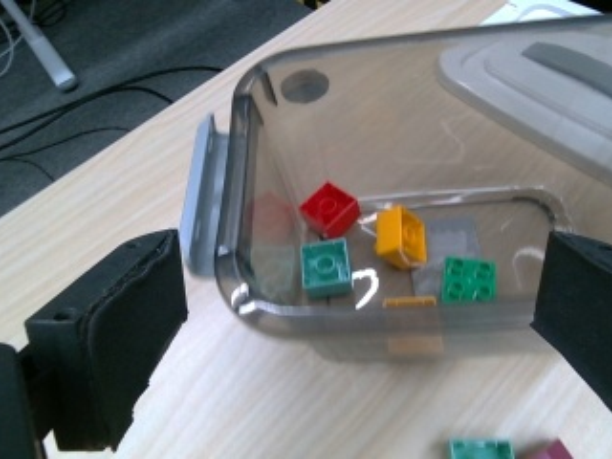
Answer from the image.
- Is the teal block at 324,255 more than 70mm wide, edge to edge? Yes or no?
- no
